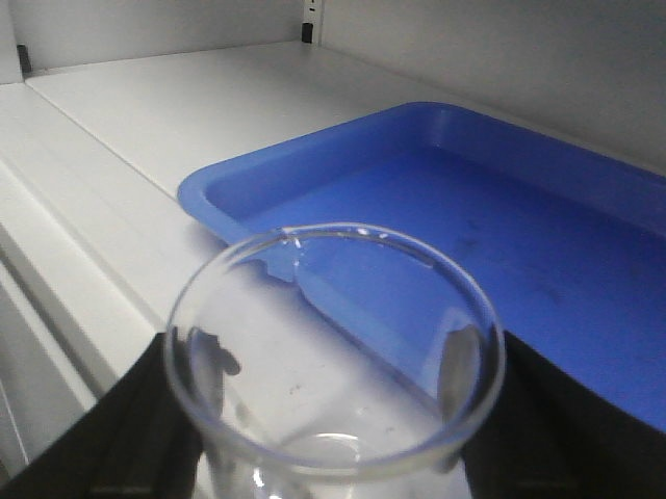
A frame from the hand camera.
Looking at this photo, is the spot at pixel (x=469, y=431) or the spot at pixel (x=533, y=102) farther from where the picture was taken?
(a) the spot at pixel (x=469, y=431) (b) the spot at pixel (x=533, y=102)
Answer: b
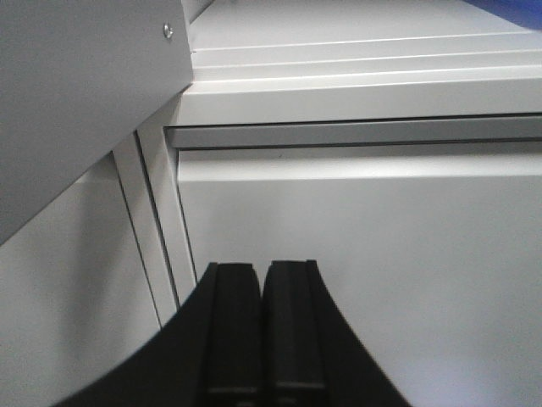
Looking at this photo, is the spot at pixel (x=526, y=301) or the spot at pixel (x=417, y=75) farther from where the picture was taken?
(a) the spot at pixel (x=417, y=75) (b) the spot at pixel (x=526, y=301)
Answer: b
